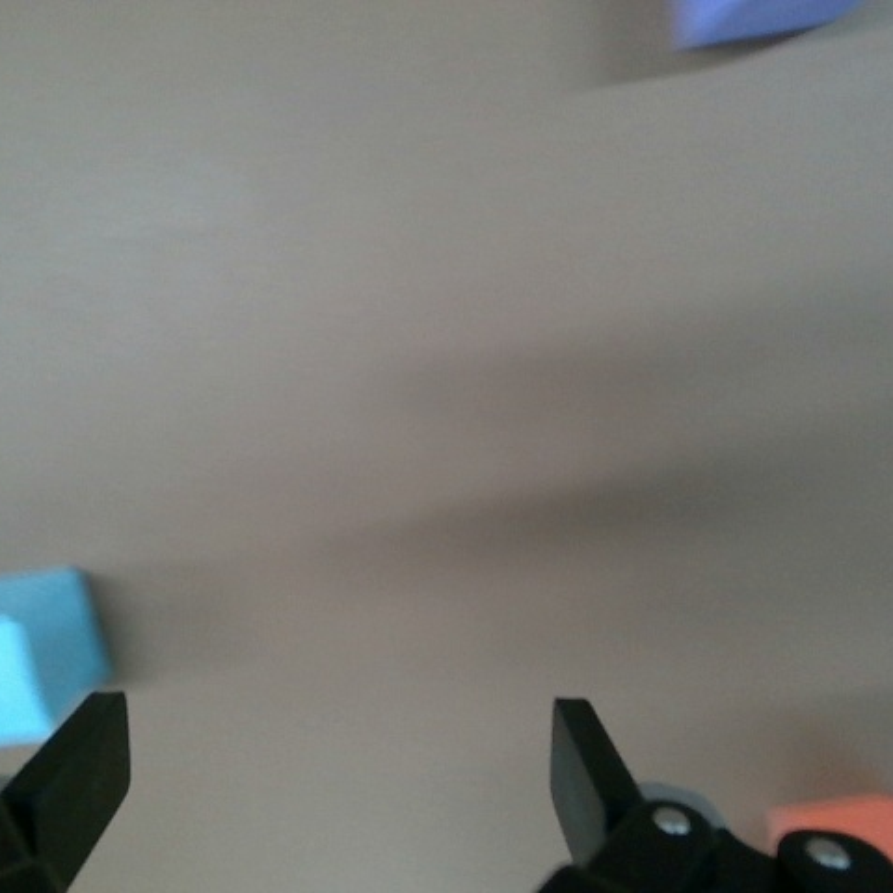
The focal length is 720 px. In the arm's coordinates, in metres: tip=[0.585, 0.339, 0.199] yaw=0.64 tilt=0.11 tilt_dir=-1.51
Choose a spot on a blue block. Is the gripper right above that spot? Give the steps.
Blue block: pixel (6, 652)
Spot straight below the gripper: (393, 484)
Offset right in the picture ≈ -0.176 m
Offset up in the picture ≈ -0.066 m
Picture right, in the arm's axes = (cos(yaw), sin(yaw)) = (cos(0.64), sin(0.64)) = (0.802, 0.597)
Picture up, in the arm's axes = (-sin(yaw), cos(yaw)) = (-0.597, 0.802)
Move = offset right × picture right + offset up × picture up = -0.176 × (0.802, 0.597) + (-0.066) × (-0.597, 0.802) = (-0.102, -0.158) m
Target = tip + move = (0.585, 0.339) + (-0.102, -0.158) = (0.483, 0.181) m
Length of the move = √((-0.102)² + (-0.158)²) = 0.188 m
Lined up (within 0.02 m)? 0.188 ≥ 0.02, so no
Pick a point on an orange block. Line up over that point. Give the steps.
Orange block: pixel (892, 823)
Spot straight below the gripper: (393, 484)
Offset right in the picture ≈ 0.261 m
Offset up in the picture ≈ -0.180 m
Picture right, in the arm's axes = (cos(yaw), sin(yaw)) = (cos(0.64), sin(0.64)) = (0.802, 0.597)
Picture up, in the arm's axes = (-sin(yaw), cos(yaw)) = (-0.597, 0.802)
Move = offset right × picture right + offset up × picture up = 0.261 × (0.802, 0.597) + (-0.180) × (-0.597, 0.802) = (0.317, 0.011) m
Target = tip + move = (0.585, 0.339) + (0.317, 0.011) = (0.902, 0.350) m
Length of the move = √(0.317² + 0.011²) = 0.317 m
Lined up already (within 0.02 m)? 0.317 ≥ 0.02, so no
